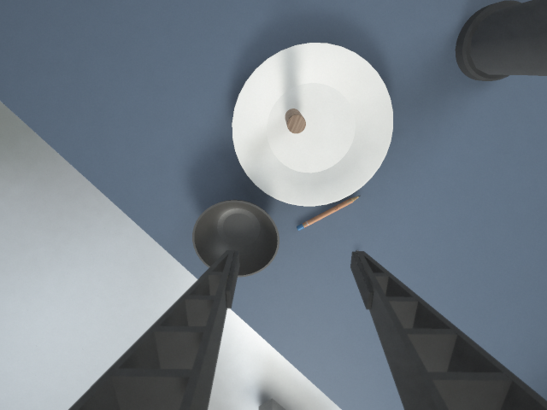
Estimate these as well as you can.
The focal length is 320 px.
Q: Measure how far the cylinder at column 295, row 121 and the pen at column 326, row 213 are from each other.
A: They're about 17.2 centimeters apart.
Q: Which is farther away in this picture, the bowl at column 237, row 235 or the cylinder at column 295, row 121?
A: It would be the bowl.
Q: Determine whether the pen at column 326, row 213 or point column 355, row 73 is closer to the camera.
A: I'd say point column 355, row 73.
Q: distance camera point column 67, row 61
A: Depth: 41.8 centimeters.
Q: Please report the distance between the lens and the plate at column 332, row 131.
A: The plate at column 332, row 131 sits about 45.0 centimeters away.
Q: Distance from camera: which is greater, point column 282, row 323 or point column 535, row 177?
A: The farther one is point column 282, row 323.
